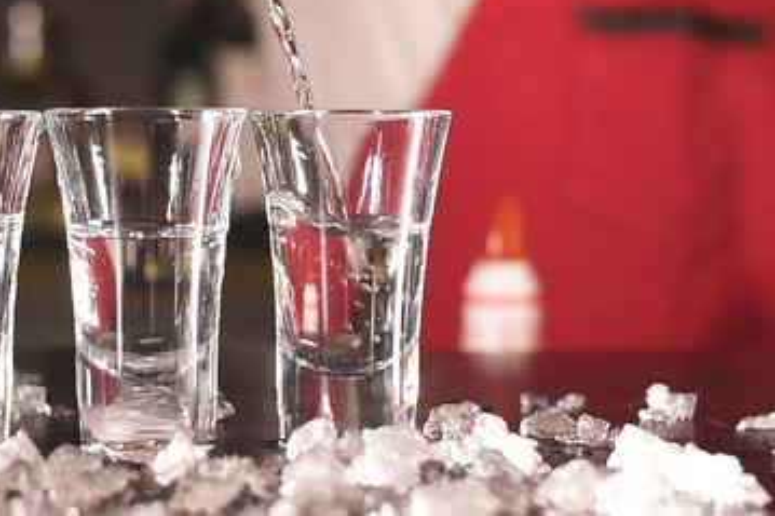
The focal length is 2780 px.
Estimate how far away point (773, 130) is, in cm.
238.7
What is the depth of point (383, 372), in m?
1.260
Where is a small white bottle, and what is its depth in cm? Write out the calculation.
Location: (501, 292)
Edges: (497, 352), (508, 199)
Apparent size = √((508 − 497)² + (352 − 199)²) = 153 px
True size ≈ 11.0 cm
Distance from the camera = focal length × true size / apparent size = 2780 × 11.0 / 153 = 199.9 cm
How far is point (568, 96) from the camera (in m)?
2.400
